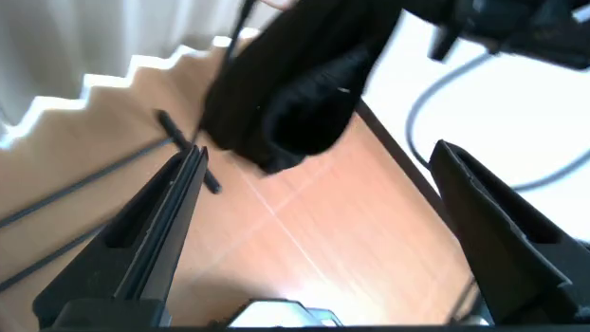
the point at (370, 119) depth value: 179 centimeters
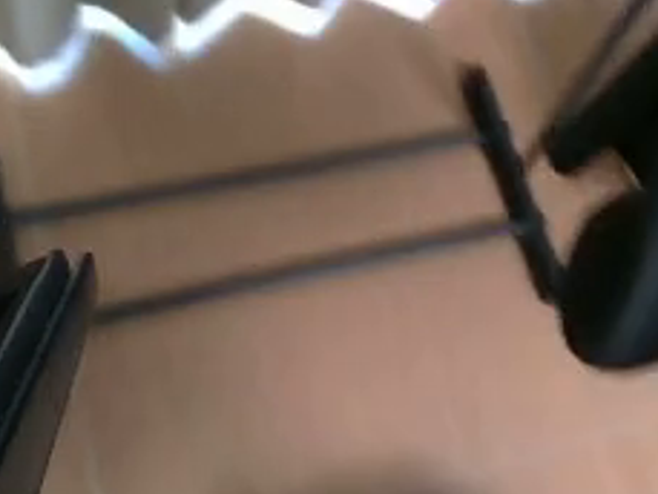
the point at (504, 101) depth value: 154 centimeters
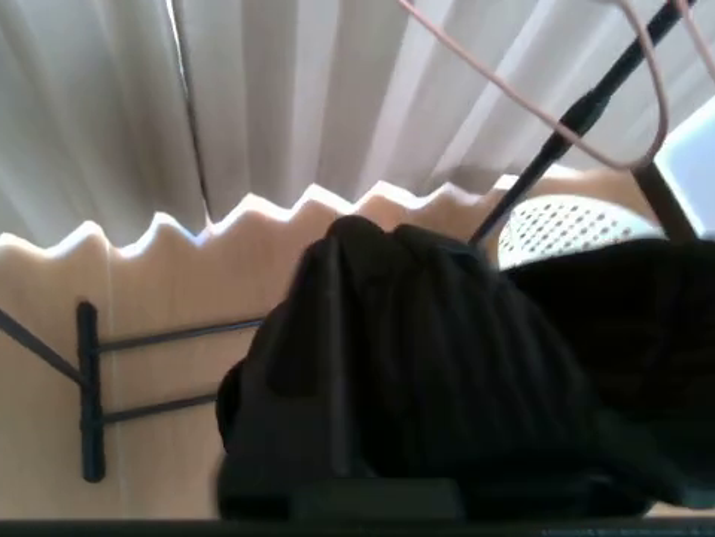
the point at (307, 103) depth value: 99 centimeters
